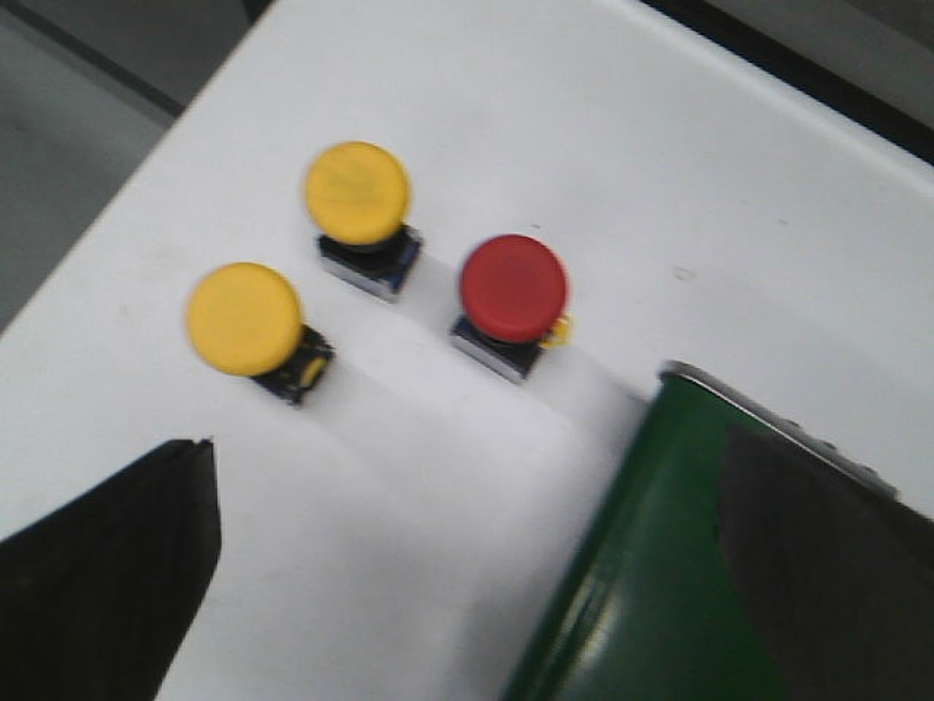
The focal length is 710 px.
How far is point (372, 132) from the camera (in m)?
0.340
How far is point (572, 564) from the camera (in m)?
0.234
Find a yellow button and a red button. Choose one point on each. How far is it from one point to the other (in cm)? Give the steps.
Yellow button: at (244, 310), depth ≈ 23.7 cm
Red button: at (514, 284), depth ≈ 24.4 cm
Difference across the image ≈ 9.0 cm
Depth difference = 24.4 − 23.7 = 0.7 cm
Straight-line distance = √(difference across the image² + depth difference²) = √(9.0² + 0.7²) = 9.0 cm
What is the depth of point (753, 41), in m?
0.359
